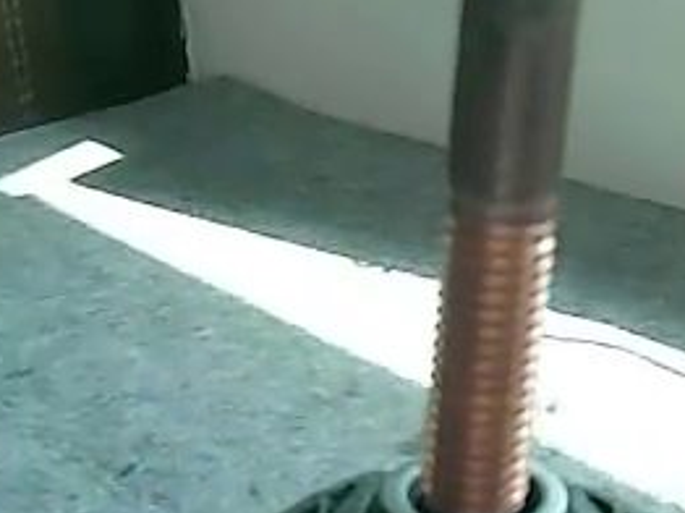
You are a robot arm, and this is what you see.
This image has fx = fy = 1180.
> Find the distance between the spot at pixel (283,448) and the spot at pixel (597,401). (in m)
about 0.109 m
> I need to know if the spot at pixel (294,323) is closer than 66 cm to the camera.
yes
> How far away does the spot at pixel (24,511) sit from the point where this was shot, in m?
about 0.386 m
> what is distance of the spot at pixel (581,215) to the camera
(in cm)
about 55.5 cm
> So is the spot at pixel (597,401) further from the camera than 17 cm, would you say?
yes
